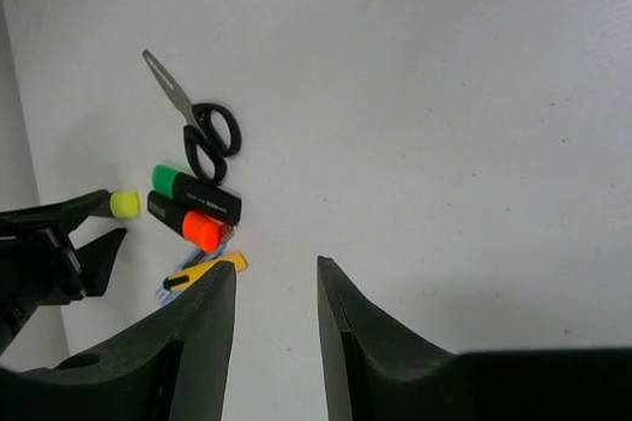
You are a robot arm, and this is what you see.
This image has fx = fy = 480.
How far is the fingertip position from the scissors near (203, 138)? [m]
0.25 m.
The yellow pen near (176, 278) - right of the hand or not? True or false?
False.
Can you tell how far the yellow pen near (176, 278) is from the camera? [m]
0.41 m.
